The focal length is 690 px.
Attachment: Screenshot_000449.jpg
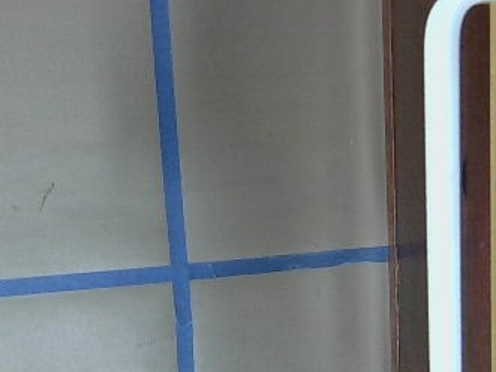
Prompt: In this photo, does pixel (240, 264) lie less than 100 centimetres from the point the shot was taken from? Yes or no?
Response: yes

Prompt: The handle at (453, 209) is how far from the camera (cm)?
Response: 25.9 centimetres

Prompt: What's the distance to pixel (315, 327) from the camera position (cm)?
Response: 42.1 centimetres

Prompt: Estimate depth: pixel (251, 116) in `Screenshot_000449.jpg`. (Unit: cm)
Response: 39.7 centimetres

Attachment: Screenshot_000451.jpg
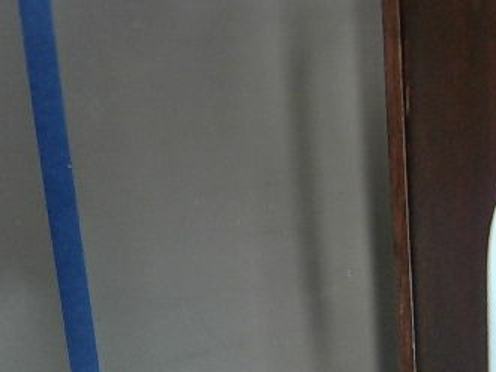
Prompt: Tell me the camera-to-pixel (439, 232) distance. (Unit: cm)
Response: 24.8 centimetres

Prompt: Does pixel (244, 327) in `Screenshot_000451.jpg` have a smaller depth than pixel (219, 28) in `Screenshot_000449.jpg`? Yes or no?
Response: yes

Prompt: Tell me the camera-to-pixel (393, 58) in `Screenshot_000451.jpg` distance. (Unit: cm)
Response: 26.1 centimetres

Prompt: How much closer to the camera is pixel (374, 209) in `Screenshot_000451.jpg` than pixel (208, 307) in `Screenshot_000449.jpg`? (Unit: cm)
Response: 13.0 centimetres

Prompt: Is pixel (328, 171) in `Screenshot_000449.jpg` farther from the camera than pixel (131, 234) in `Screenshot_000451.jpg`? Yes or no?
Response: yes

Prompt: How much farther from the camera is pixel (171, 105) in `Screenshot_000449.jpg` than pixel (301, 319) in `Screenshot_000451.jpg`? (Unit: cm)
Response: 11.6 centimetres

